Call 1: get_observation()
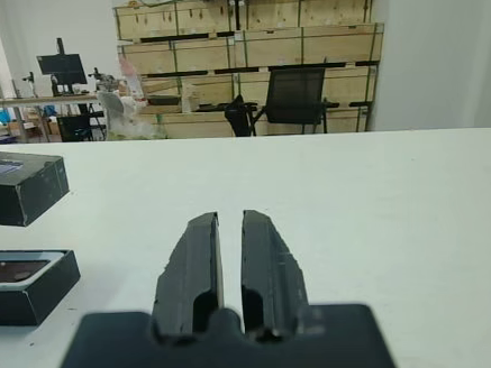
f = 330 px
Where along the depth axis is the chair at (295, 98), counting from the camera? 250 cm
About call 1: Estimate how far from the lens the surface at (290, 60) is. 270 cm
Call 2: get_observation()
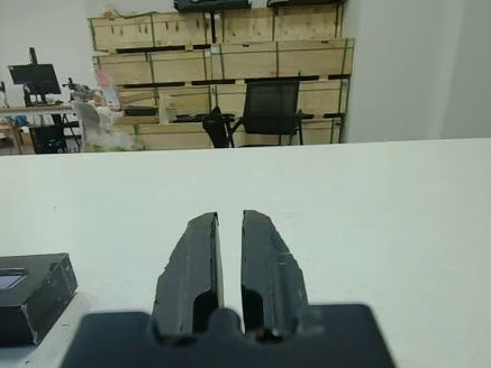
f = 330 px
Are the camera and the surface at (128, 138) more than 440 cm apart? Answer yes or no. no
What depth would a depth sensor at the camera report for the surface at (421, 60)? 244 cm
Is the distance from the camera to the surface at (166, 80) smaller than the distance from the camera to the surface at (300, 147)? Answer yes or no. no
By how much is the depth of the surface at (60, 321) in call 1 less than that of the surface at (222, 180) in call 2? 32 cm
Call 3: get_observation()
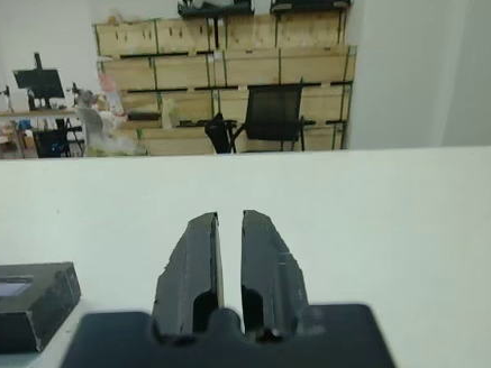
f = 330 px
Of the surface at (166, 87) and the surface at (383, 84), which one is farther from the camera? the surface at (166, 87)
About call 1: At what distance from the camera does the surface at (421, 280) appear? 19 cm
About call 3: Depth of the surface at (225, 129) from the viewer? 267 cm
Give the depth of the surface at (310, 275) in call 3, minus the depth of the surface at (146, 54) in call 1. -284 cm
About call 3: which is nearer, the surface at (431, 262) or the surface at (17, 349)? the surface at (17, 349)
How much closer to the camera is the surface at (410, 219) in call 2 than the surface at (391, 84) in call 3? 218 cm
